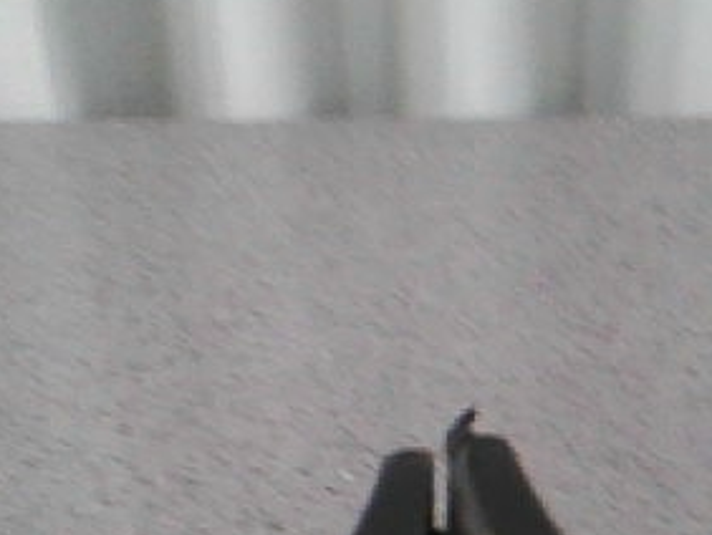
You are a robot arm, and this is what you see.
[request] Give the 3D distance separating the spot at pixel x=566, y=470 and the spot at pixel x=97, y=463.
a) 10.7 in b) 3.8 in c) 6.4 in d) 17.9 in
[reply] c) 6.4 in
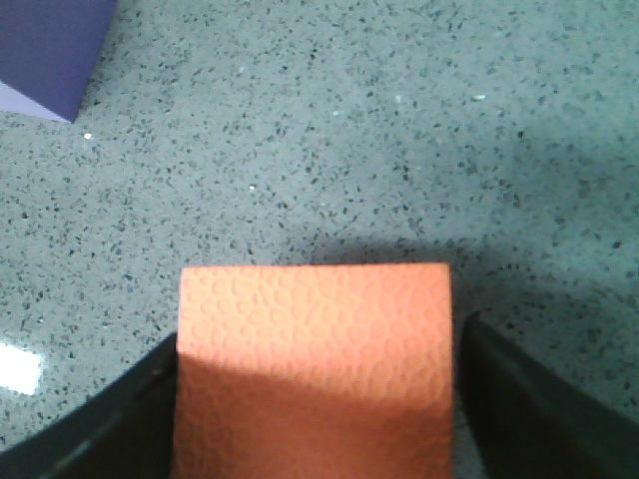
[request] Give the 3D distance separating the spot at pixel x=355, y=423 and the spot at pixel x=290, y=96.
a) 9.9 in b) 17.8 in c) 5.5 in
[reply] c) 5.5 in
